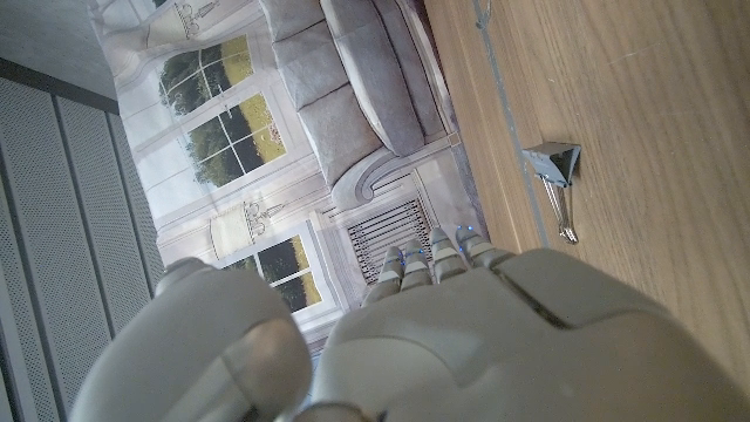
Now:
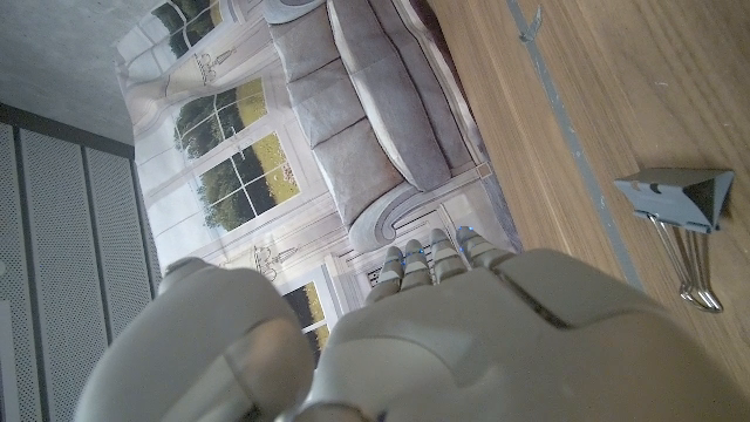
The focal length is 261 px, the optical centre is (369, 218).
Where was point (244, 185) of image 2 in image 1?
[232, 144]
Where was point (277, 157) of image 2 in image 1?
[263, 118]
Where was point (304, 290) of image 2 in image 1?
[290, 242]
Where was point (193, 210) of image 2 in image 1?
[183, 166]
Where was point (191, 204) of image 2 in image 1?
[181, 160]
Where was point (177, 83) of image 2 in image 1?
[158, 35]
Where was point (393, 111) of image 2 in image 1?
[374, 79]
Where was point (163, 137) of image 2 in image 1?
[148, 92]
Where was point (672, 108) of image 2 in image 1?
[556, 98]
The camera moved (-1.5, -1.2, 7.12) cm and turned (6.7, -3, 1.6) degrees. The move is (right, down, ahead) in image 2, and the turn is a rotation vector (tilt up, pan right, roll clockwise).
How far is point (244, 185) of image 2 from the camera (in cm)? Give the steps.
In image 1: (232, 144)
Lens distortion: small
Without the rotation = (232, 144) rotated by (-6.7, 3, -1.6) degrees = (251, 181)
Shift in x = 251 - 244 = 7 px, too small to triangulate
Depth by eye ≈ 67.3 cm
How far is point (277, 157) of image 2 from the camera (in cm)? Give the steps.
In image 1: (263, 118)
Lens distortion: small, but non-square pixels can throw off triangulation
Depth by eye ≈ 65.6 cm
